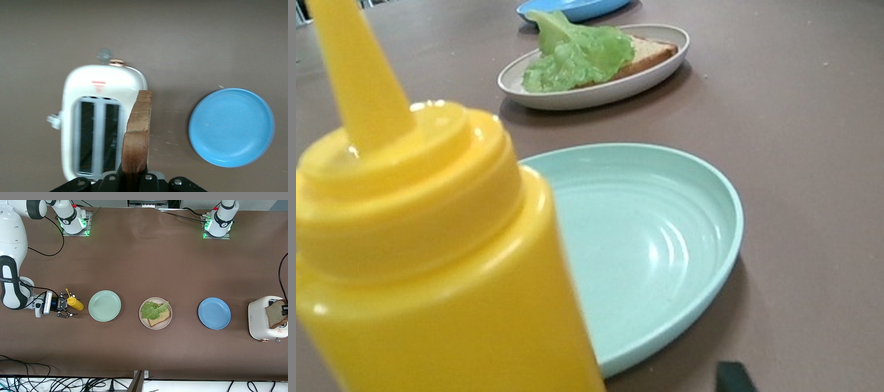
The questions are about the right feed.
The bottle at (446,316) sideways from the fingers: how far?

1.3 centimeters to the left

